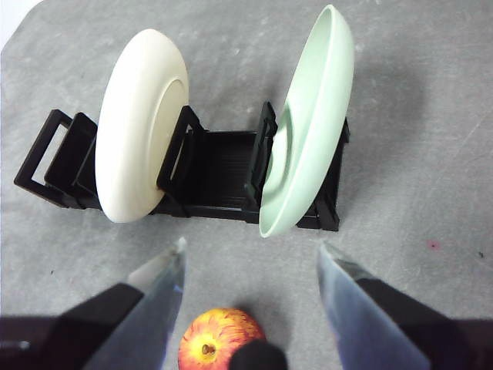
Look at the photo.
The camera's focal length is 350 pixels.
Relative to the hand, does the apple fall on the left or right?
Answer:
Left.
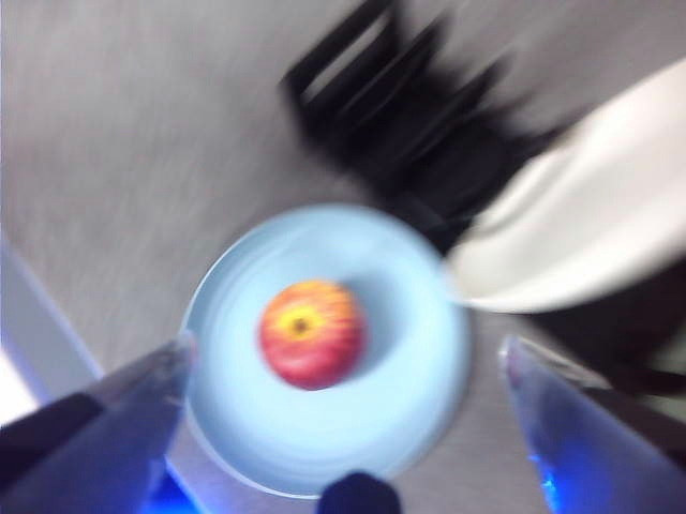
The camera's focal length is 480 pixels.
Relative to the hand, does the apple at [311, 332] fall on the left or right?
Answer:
Left.
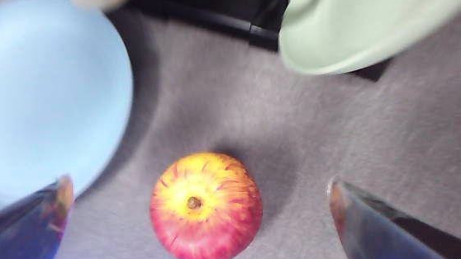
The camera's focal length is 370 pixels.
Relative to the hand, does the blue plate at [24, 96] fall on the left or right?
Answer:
Left.
